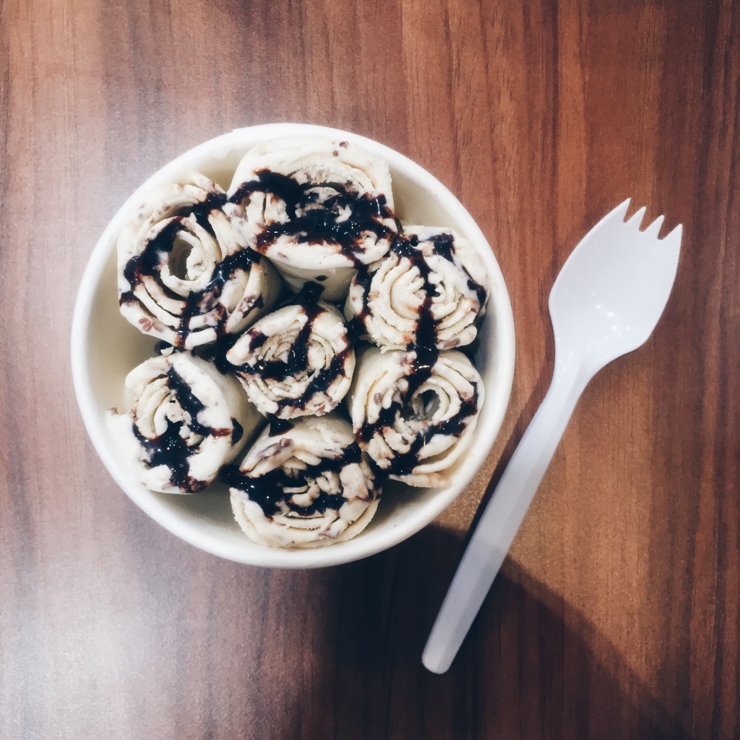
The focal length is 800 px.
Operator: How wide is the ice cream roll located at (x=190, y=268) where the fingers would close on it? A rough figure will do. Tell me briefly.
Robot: It measures about 4 cm.
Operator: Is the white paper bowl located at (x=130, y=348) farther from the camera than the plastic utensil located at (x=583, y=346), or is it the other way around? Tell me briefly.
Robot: The plastic utensil, I'd say.
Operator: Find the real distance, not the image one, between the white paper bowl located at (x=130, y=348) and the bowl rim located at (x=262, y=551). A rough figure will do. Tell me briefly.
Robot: Roughly 6 cm.
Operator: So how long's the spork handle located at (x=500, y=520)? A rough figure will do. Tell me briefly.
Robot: It's 10 cm long.
